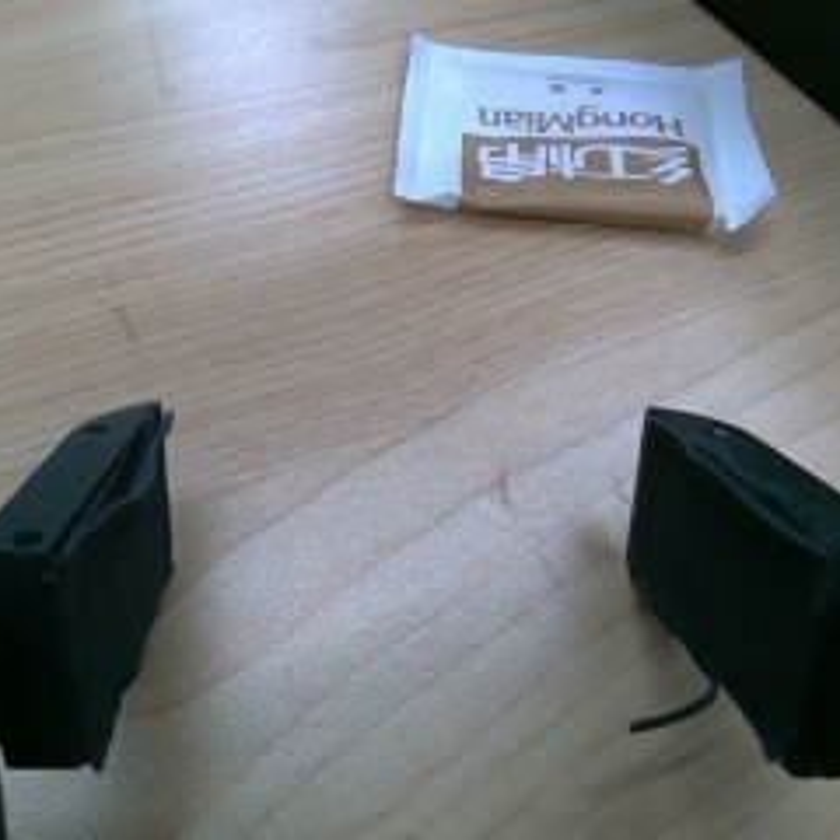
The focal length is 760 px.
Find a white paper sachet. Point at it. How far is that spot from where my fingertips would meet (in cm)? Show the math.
Where the fingertips would meet: pixel (401, 470), depth ≈ 11.4 cm
White paper sachet: pixel (544, 134), depth ≈ 14.5 cm
Ahead = object depth - fingertip depth = 14.5 - 11.4 = 3.1 cm
Right of the fingertips ≈ 3.0 cm
Down from the fingertips ≈ -6.2 cm
Total distance = sqrt(ahead^2 + right^2 + down^2) = sqrt(3.1^2 + 3.0^2 + (-6.2)^2) = 7.6 cm
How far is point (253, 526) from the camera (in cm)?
10.9
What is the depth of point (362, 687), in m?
0.098
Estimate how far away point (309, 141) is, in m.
0.148
